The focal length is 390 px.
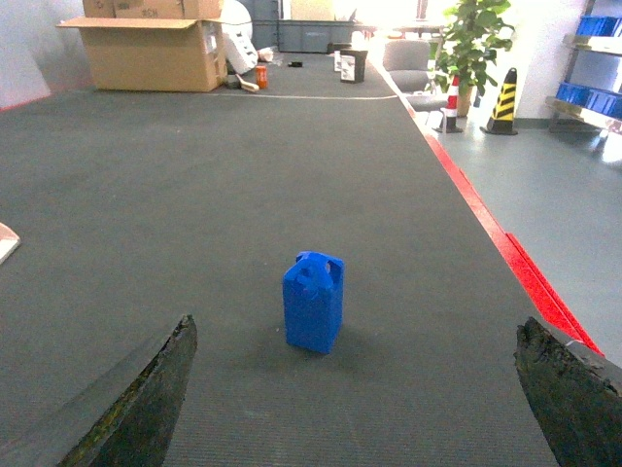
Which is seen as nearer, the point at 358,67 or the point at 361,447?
the point at 361,447

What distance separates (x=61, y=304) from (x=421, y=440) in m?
0.397

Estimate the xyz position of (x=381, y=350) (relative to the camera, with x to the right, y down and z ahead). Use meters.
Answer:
(0.061, 0.104, 0.375)

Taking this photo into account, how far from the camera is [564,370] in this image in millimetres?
82

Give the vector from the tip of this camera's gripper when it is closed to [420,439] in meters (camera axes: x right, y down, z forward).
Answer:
(0.070, 0.128, 0.196)

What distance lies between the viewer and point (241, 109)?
1.260m

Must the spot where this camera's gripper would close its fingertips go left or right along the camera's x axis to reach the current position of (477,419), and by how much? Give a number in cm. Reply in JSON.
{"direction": "right", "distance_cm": 11.9}

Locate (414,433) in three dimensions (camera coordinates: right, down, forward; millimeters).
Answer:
(75, 148, 301)

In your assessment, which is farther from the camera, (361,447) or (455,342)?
(455,342)

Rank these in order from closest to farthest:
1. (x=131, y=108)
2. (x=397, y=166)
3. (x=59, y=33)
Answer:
(x=397, y=166) < (x=131, y=108) < (x=59, y=33)

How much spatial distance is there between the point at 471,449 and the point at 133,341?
1.038ft

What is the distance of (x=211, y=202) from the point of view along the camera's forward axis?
2.179 feet

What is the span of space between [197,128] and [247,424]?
91.6 cm

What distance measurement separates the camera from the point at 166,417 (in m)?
0.085

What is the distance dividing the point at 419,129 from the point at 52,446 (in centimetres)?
111.0

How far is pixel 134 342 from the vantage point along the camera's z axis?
382mm

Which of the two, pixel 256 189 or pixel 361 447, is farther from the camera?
pixel 256 189

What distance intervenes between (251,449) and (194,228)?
36.8cm

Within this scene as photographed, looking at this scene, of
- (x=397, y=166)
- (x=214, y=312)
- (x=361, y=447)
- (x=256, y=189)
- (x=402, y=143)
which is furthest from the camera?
(x=402, y=143)

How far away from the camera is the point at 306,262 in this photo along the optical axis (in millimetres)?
336

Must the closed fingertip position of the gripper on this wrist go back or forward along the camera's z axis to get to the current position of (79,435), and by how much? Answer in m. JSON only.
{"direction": "back", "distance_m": 0.039}

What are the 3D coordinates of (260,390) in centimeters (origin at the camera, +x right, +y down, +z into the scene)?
(-4.9, 12.7, 33.4)

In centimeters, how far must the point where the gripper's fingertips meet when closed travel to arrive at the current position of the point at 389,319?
32.4

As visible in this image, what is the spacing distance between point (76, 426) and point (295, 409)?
0.912 ft

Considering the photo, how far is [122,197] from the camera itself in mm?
679

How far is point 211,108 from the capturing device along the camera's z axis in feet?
4.156

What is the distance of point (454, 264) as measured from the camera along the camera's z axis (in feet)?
1.668
